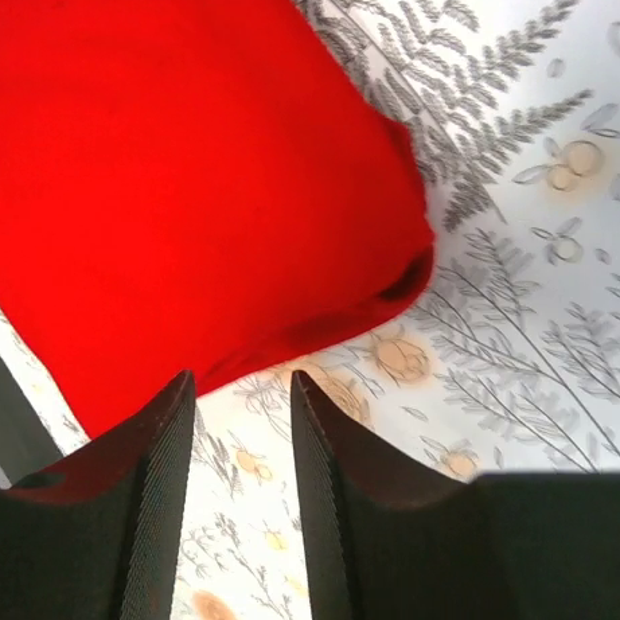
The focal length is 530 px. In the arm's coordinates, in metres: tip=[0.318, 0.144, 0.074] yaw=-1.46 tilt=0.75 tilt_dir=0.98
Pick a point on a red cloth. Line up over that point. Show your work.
Red cloth: at (163, 179)
Going straight down, the gripper lands at: (316, 327)
Offset right in the image: about -0.059 m
Offset up in the image: about 0.046 m
Image right, in the arm's axes = (cos(yaw), sin(yaw)) = (cos(-1.46), sin(-1.46)) = (0.111, -0.994)
Image up, in the arm's axes = (-sin(yaw), cos(yaw)) = (0.994, 0.111)
Move = offset right * image right + offset up * image up = -0.059 * (0.111, -0.994) + 0.046 * (0.994, 0.111) = (0.039, 0.064) m
Goal = tip + move = (0.318, 0.144) + (0.039, 0.064) = (0.357, 0.208) m
Length of the move = sqrt(0.039^2 + 0.064^2) = 0.075 m
Lined up already (within 0.02 m)? 0.075 >= 0.02, so no
